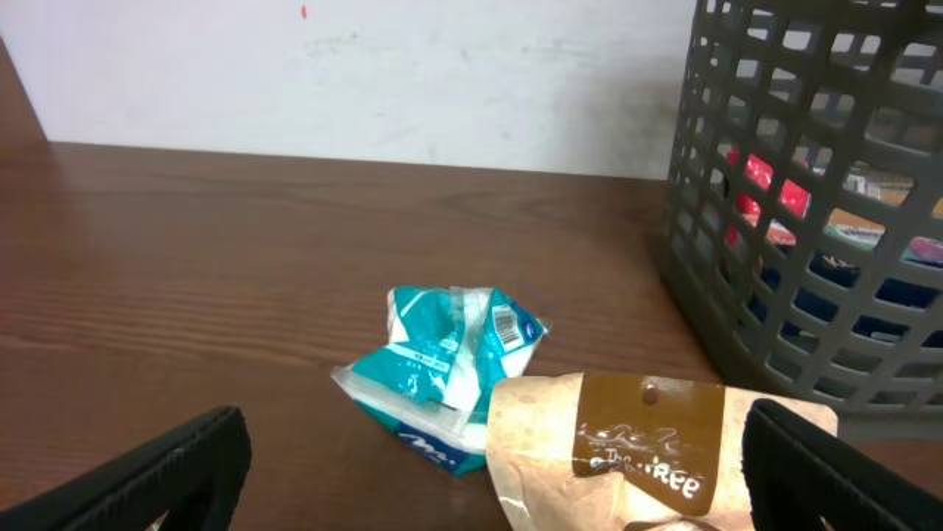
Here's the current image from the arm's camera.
Reply with right or left: which side of the brown packet near 613,456 is the snack packet near 466,337 on in the image? Return JSON.
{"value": "left"}
Quick check: if the gripper pushes 300mm straight ahead, do the fingertips stop short of the snack packet near 466,337? Return JSON.
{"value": false}
To be placed on the snack packet near 466,337, does the brown packet near 613,456 have to go down or up in the frame? Return JSON.
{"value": "up"}
